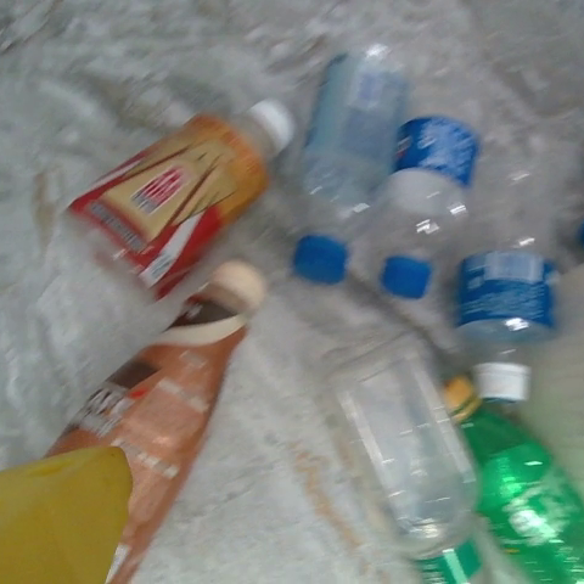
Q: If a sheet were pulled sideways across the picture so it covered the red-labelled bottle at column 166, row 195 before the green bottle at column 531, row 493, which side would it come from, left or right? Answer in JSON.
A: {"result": "left"}
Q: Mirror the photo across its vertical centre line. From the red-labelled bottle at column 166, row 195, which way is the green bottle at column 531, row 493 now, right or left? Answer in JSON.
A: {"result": "left"}
